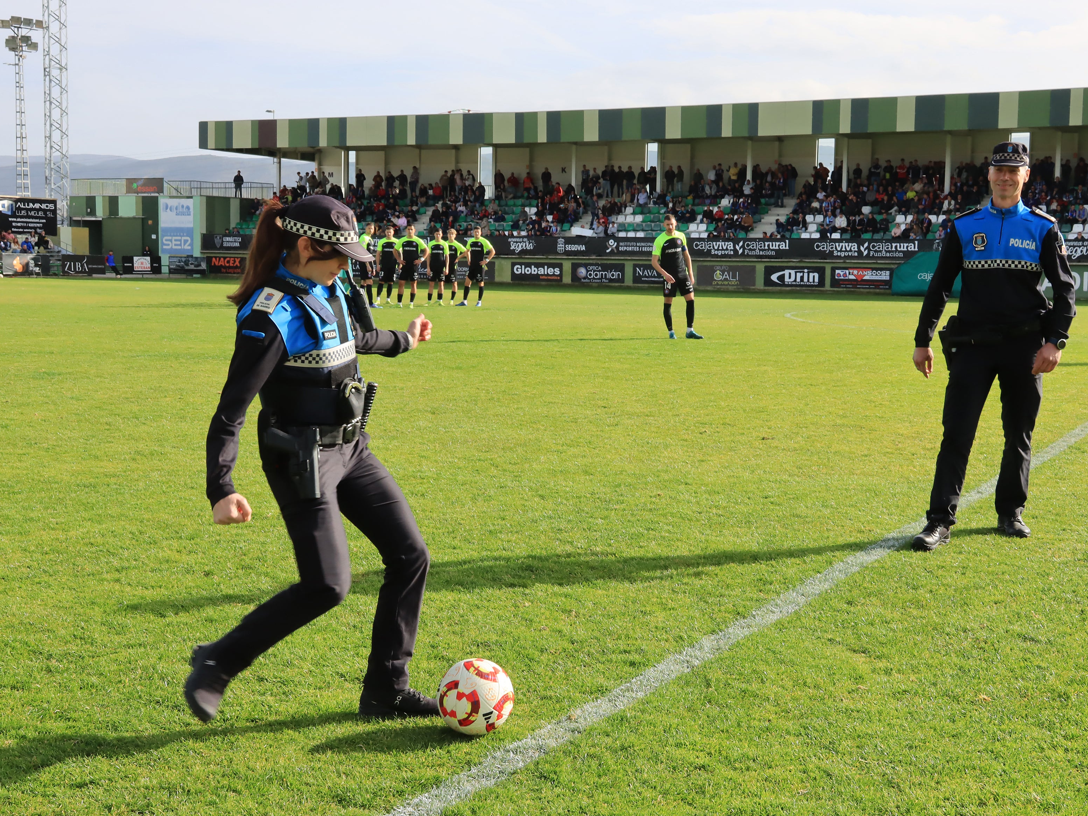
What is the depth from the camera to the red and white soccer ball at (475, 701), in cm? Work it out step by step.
Edges: (436, 697), (514, 697)
Physical size parallel to the image plane ≈ 25.8 cm
Size in pixels = 514 − 436 = 78 px
Focal length ≈ 1110 px
Distance = focal length × physical size / size in pixels = 1110 × 25.8 / 78 = 367.2 cm
